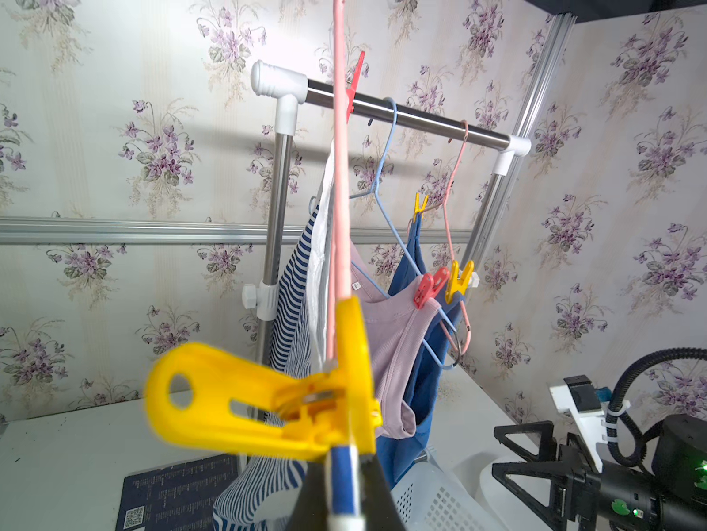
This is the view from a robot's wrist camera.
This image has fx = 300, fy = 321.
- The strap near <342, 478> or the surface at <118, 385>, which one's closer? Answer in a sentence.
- Between the surface at <118, 385> and the strap near <342, 478>, the one that comes first in depth is the strap near <342, 478>.
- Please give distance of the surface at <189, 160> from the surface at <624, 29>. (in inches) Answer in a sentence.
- A straight line from the surface at <189, 160> to the surface at <624, 29> would be 38.2 inches long.
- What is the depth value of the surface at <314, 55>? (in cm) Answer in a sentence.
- The surface at <314, 55> is at a depth of 57.2 centimetres.
